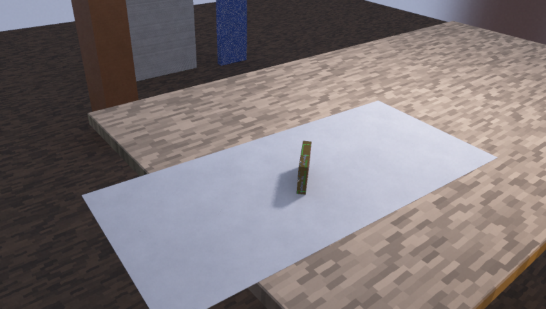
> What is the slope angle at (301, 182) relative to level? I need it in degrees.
90°
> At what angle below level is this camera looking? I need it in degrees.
31°
